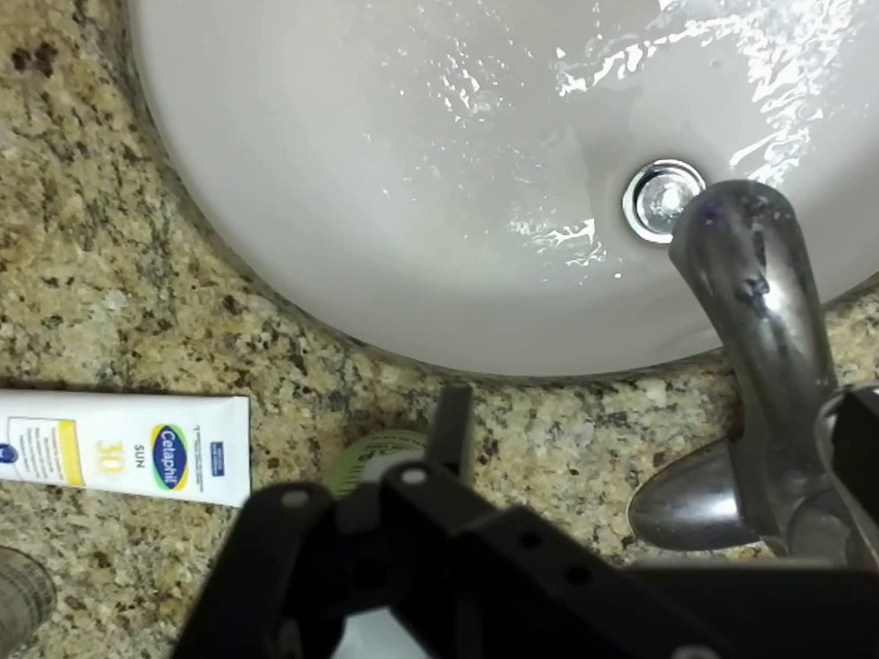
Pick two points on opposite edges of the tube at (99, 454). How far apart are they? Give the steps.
Actual size ≈ 4.6 cm
Endpoints: (98, 490), (101, 393)
Apparent size = √((101 − 98)² + (490 − 393)²) = 97 px
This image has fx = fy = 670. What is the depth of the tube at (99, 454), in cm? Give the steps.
Distance = focal length × actual size ÷ apparent size = 670 × 4.6 ÷ 97 = 31.8 cm
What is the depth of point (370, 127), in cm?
28.6
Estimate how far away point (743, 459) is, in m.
0.267
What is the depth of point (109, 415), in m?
0.306
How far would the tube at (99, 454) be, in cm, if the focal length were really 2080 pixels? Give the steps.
Distance = focal length × actual size ÷ apparent size = 2080 × 4.6 ÷ 97 = 98.6 cm
